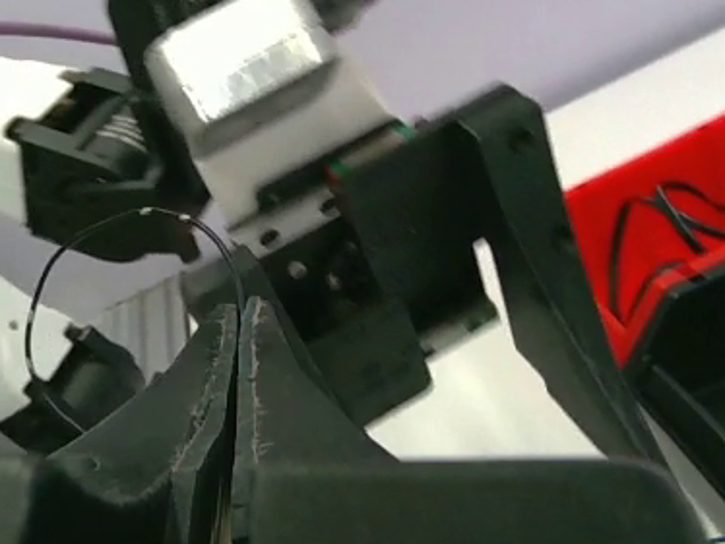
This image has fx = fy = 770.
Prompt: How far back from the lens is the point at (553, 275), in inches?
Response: ~8.8 inches

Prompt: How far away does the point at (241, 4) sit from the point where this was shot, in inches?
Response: ~6.9 inches

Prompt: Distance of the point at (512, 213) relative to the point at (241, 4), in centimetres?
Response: ~9.4 centimetres

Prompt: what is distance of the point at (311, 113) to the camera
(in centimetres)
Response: ~20.7 centimetres

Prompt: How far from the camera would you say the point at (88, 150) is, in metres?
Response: ~0.303 metres

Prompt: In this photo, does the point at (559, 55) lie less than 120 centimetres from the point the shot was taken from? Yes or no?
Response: Yes

